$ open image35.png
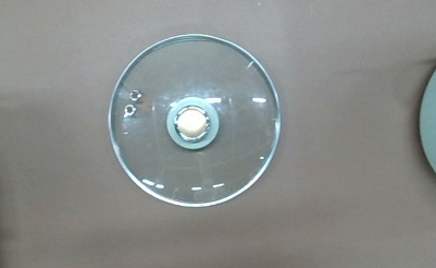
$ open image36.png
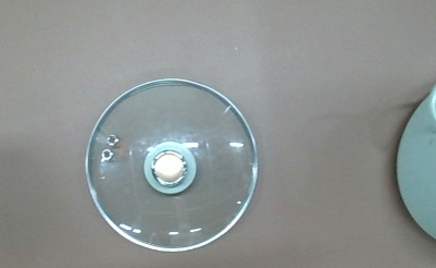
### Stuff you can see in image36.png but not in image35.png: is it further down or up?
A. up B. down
A.

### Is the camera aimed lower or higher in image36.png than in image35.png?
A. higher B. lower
A.

